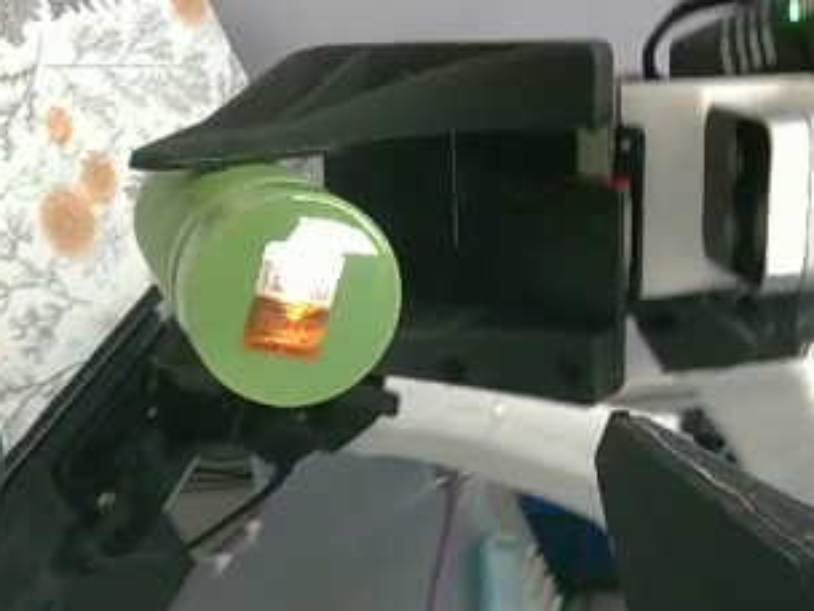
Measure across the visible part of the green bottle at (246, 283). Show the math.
Physical span ≈ 4.7 cm
Opposite edges: (179, 323), (364, 215)
Apparent span = sqrt((364 - 179)^2 + (323 - 215)^2) = 214 px
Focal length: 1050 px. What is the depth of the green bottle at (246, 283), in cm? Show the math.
Distance = focal length * physical span / apparent span = 1050 * 4.7 / 214 = 23.1 cm
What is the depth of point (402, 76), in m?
0.300
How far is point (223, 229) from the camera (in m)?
0.227
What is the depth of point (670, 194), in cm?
28.2
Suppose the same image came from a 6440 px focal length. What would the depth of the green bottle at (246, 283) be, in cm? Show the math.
Distance = focal length * physical span / apparent span = 6440 * 4.7 / 214 = 141.4 cm
